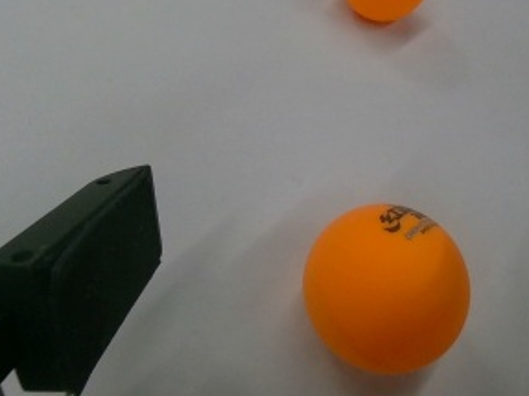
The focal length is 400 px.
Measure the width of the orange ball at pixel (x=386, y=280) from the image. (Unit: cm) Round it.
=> Best guess: 4cm.
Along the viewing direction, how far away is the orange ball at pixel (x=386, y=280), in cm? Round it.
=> It's 8cm away.
